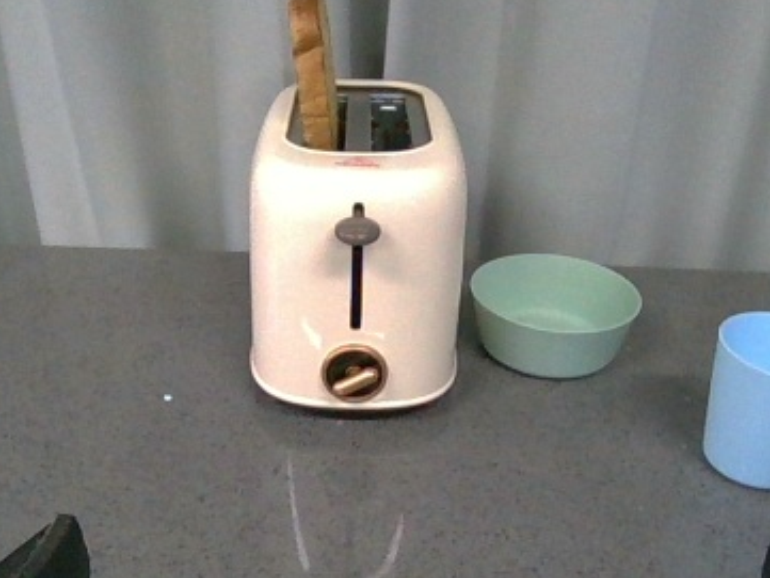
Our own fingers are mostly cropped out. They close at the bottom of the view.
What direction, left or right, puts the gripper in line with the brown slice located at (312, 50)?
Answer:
left
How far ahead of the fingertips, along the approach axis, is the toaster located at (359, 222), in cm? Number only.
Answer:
35.5
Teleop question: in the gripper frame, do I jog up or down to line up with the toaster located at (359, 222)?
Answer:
down
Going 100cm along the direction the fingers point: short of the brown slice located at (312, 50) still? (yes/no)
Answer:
no
